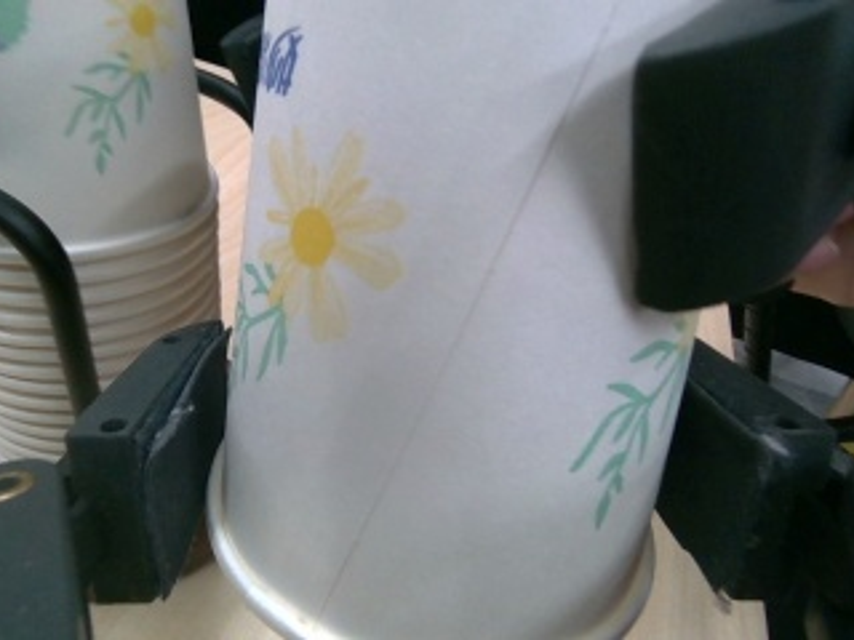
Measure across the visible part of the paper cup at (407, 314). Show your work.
Physical size ≈ 4.6 cm
Edge pixels: (237, 306), (693, 328)
Apparent size = √((693 − 237)² + (328 − 306)²) = 457 px
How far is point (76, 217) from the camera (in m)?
0.115
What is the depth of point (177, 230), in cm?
13.1
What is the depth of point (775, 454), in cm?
5.8
